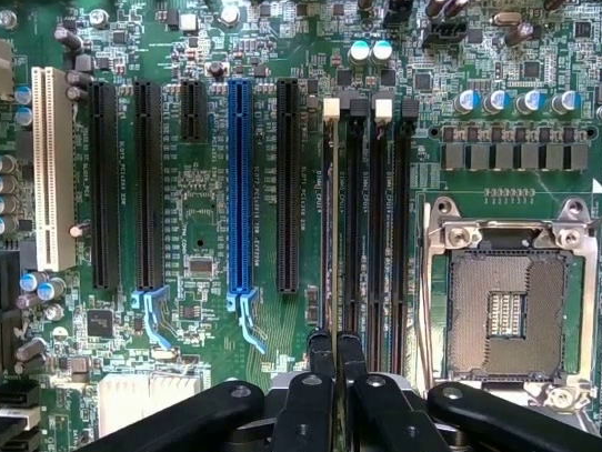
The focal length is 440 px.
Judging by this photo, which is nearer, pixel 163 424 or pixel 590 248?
pixel 163 424

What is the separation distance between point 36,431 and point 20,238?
0.091m

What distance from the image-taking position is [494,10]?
0.603 ft

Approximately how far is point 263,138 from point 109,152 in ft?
0.224

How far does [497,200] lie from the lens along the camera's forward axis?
0.190 meters

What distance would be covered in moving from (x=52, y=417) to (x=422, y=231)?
19.2 centimetres

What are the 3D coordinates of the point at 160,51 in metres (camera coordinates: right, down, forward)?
(-0.062, -0.077, 0.189)

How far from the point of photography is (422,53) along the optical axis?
0.611ft

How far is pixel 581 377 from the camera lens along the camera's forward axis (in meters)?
0.194

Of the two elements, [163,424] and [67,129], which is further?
[67,129]

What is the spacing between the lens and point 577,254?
190 millimetres

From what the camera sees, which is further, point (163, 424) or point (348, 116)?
point (348, 116)

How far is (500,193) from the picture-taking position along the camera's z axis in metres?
0.190

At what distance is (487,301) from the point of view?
7.57 inches

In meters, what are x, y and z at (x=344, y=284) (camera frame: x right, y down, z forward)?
(0.019, 0.026, 0.194)

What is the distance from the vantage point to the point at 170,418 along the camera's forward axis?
0.292 ft

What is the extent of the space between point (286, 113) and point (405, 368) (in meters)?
0.123
